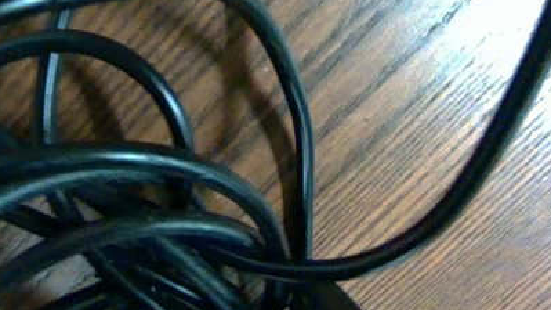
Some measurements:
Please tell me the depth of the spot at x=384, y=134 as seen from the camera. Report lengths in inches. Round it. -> 4in
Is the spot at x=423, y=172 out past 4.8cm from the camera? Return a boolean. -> True
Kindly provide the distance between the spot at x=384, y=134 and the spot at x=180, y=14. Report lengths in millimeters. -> 49mm
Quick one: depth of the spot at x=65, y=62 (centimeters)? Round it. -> 8cm
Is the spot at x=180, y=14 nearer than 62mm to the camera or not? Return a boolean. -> False
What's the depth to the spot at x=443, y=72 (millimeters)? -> 94mm
